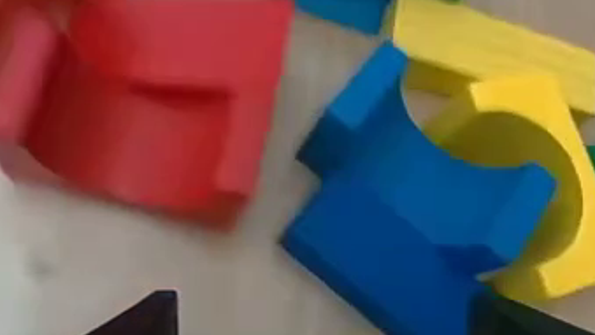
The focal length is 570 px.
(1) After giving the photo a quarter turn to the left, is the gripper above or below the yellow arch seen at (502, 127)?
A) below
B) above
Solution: A) below
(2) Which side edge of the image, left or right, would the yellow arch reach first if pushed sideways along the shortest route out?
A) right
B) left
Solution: A) right
